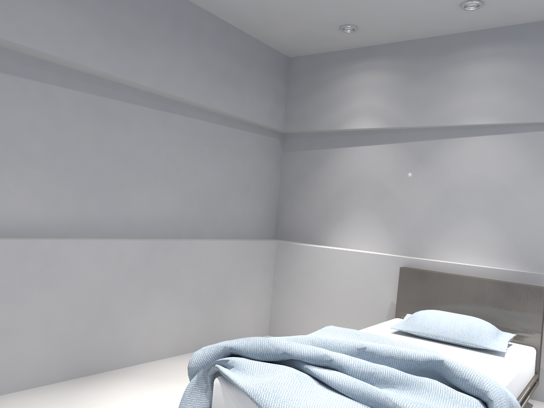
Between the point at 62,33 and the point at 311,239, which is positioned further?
the point at 311,239

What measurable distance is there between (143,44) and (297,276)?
238 cm

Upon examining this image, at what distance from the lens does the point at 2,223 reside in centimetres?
276

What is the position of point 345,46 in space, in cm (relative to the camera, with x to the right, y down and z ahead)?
(68, -145, 432)

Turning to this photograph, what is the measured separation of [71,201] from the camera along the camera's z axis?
10.1 ft

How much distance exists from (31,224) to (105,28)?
1.34 meters

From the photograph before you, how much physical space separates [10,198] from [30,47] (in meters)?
0.88

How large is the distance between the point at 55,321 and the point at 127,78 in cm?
165

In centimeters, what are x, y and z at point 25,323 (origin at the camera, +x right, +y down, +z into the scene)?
(-146, 71, 280)

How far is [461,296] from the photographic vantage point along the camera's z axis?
138 inches

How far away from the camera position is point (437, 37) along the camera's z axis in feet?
12.8

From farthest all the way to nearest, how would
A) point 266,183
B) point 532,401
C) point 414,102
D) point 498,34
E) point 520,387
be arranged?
point 266,183
point 414,102
point 498,34
point 532,401
point 520,387

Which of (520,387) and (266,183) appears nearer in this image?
(520,387)

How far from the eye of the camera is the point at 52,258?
290 cm

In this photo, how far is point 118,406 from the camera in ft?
8.85

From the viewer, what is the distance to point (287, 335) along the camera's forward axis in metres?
4.40

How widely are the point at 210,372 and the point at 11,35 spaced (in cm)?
210

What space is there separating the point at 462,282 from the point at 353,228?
1125 mm

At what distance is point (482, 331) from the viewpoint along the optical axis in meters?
3.00

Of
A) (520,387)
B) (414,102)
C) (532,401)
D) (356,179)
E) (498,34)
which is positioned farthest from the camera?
(356,179)

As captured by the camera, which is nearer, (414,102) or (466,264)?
(466,264)

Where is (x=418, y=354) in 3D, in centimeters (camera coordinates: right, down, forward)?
(68, 69, 217)

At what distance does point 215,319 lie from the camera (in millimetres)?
3973
